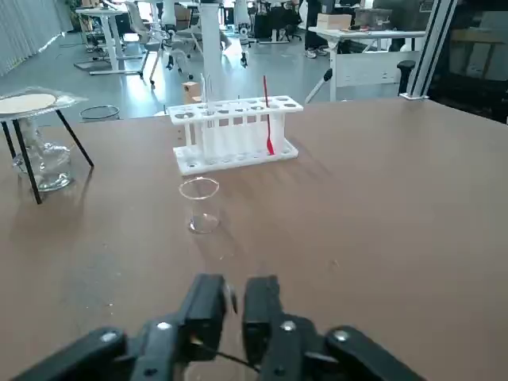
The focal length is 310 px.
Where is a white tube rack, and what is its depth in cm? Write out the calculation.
Position in the image: (226, 131)
Edge pixels: (234, 100), (243, 165)
Size in pixels = √((243 - 234)² + (165 - 100)²) = 66 px
Actual size ≈ 11.3 cm
Depth = focal length · actual size / size in pixels = 310 · 11.3 / 66 = 53.1 cm
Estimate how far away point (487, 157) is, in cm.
58.7
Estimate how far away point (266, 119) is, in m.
0.55
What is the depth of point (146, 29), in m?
3.54
